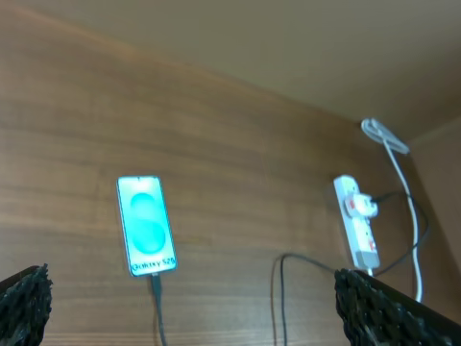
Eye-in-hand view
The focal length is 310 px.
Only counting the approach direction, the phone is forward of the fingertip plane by 28.8 cm.
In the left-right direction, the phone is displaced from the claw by 7.3 cm left.
